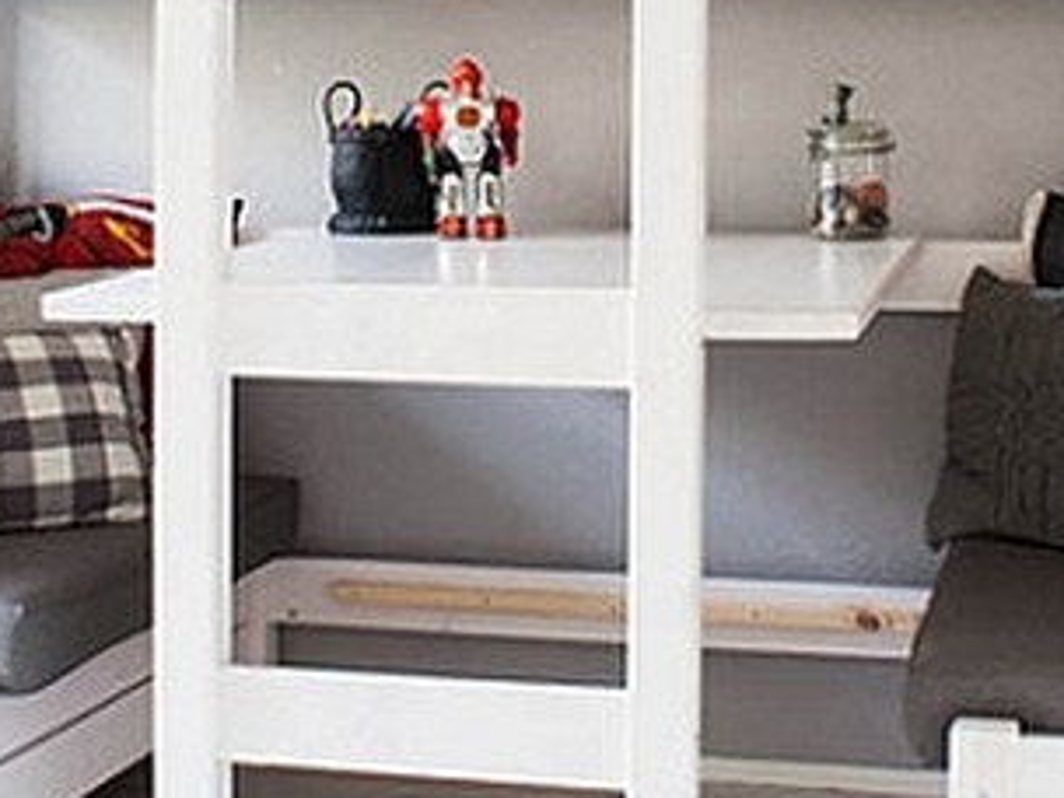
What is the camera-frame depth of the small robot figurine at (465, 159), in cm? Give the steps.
Edge pixels: (464, 55), (464, 240)
Real span across the view ≈ 25.4 cm
Span in pixels = 240 - 55 = 185 px
Focal length ≈ 2300 px
Distance = focal length × real span / span in pixels = 2300 × 25.4 / 185 = 315.8 cm
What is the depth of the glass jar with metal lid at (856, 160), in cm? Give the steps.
Edge pixels: (849, 81), (855, 240)
Real span across the view ≈ 21.9 cm
Span in pixels = √((855 - 849)² + (240 - 81)²) = 159 px
Distance = focal length × real span / span in pixels = 2300 × 21.9 / 159 = 316.8 cm
